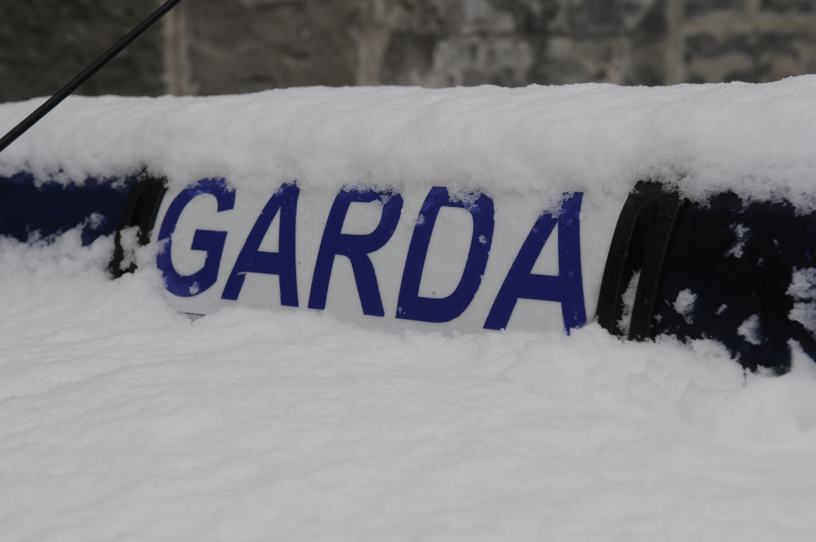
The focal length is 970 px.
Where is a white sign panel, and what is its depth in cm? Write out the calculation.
Pixel: (385, 257)
Opposite edges: (153, 237), (604, 264)
Span in pixels = sqrt((604 - 153)**2 + (264 - 237)**2) = 452 px
Physical span ~ 34.0 cm
Depth = focal length * physical span / span in pixels = 970 * 34.0 / 452 = 73.0 cm
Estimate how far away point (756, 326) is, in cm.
61.4
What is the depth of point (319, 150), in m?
0.774
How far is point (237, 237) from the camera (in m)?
0.789
